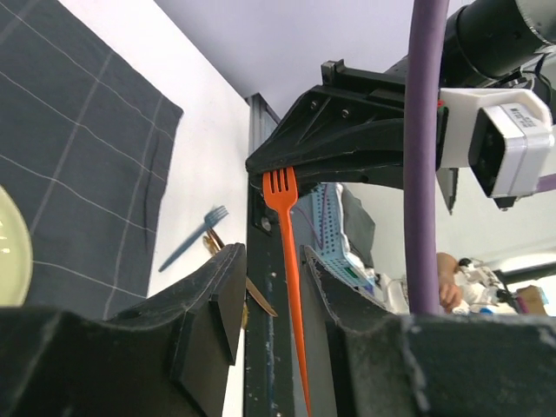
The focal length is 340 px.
### Give me the range from the camera to point (523, 135). Tell me briefly.
Relative to the camera, point (523, 135) sits at a depth of 17.1 centimeters.

### How far does point (56, 166) lie from the point of view of this shot? Tell me briefly.
The camera is separated from point (56, 166) by 36.2 centimeters.

### Checking: how far is point (166, 64) from my camera right now? Tell me briefly.
From where the picture was taken, point (166, 64) is about 60.1 centimeters away.

### For this image, is the camera closer to point (155, 234) or not, when compared with point (317, 211)? True or false?
true

### the depth at point (352, 241)? Tell me briefly.
Looking through the camera, point (352, 241) is about 88.4 centimeters away.

### Between point (367, 14) and point (317, 211), what's the distance? Tell me briefly.
The straight-line distance between point (367, 14) and point (317, 211) is 48.8 centimeters.

### Measure the straight-line distance from point (352, 241) to point (523, 135). Tell me briefly.
The distance from point (352, 241) to point (523, 135) is 72.5 centimeters.

### How far into the scene is point (367, 14), counting from the camera? Tell me briefly.
In camera coordinates, point (367, 14) has a depth of 71.4 centimeters.

